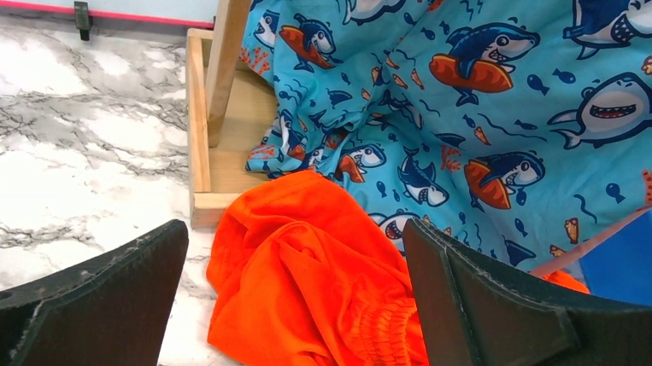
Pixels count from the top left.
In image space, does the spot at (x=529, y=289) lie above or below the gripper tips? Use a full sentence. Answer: In the image, the spot at (x=529, y=289) is below the gripper tips.
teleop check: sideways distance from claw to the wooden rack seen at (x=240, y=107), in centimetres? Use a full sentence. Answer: The arm's lateral step to align the jaws with the wooden rack seen at (x=240, y=107) is 8.5 cm to the left.
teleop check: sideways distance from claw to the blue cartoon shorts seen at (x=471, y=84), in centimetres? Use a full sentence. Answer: The arm's lateral step to align the jaws with the blue cartoon shorts seen at (x=471, y=84) is 13.8 cm to the right.
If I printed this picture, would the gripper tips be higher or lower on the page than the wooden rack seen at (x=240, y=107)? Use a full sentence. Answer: In the picture, the gripper tips appear lower than the wooden rack seen at (x=240, y=107).
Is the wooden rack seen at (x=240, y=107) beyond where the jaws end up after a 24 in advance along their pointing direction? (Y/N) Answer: N.
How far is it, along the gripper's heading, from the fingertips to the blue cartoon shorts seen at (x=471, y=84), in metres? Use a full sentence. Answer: In the pointing direction, the distance still to close between the jaws and the blue cartoon shorts seen at (x=471, y=84) is 0.175 m.
